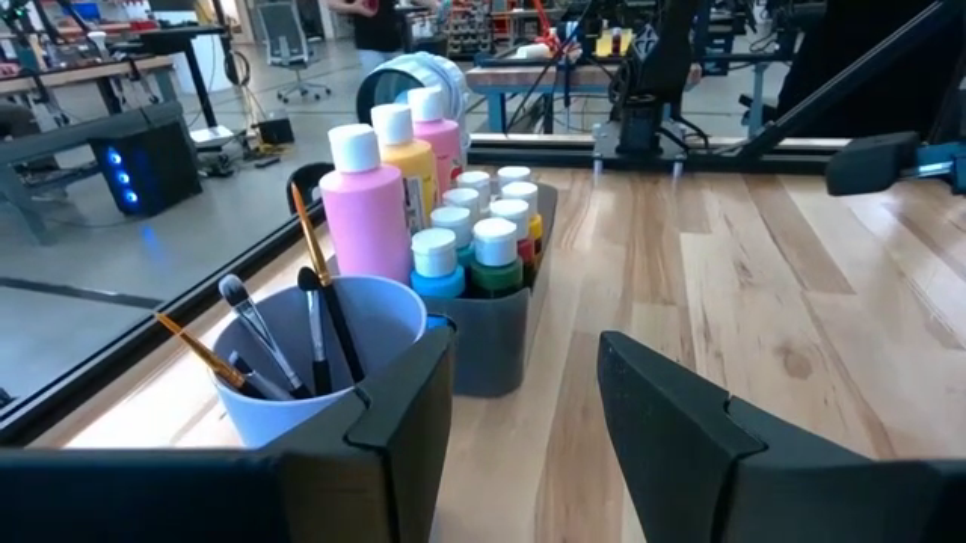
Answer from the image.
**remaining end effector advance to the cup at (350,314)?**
3.7 in.

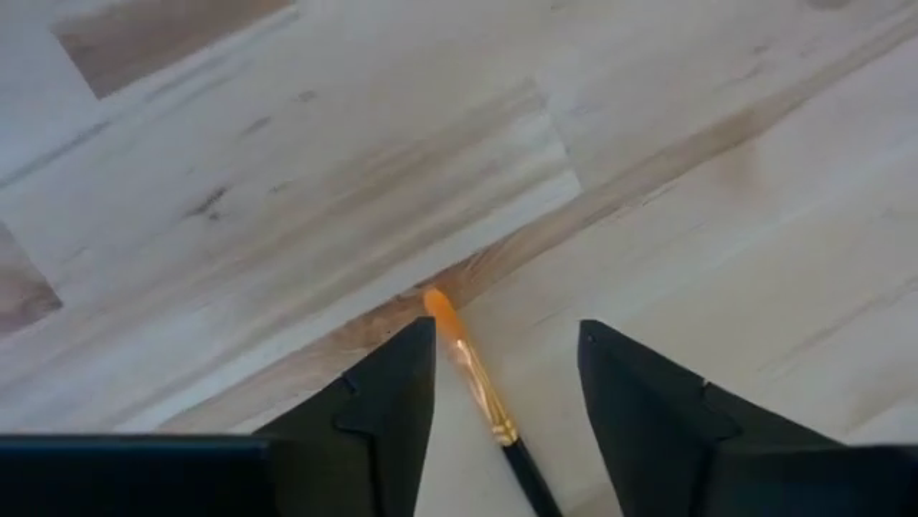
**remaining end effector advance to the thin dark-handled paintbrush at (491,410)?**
1.2 in.

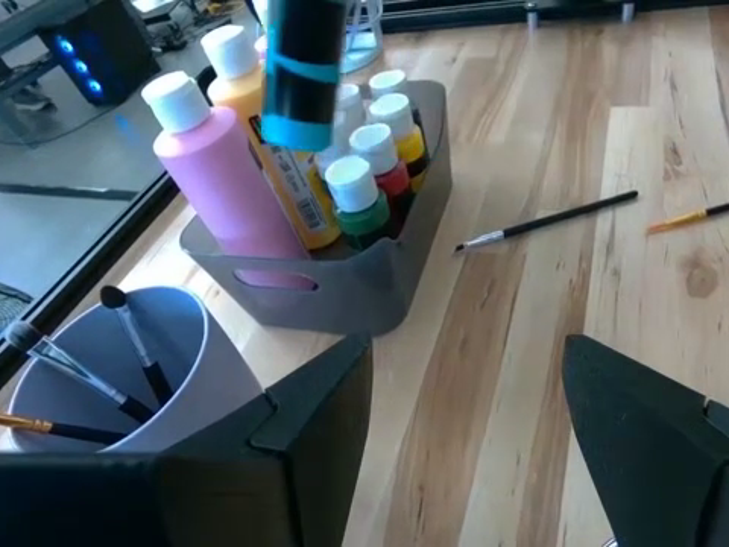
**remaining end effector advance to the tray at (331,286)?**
6.7 in.

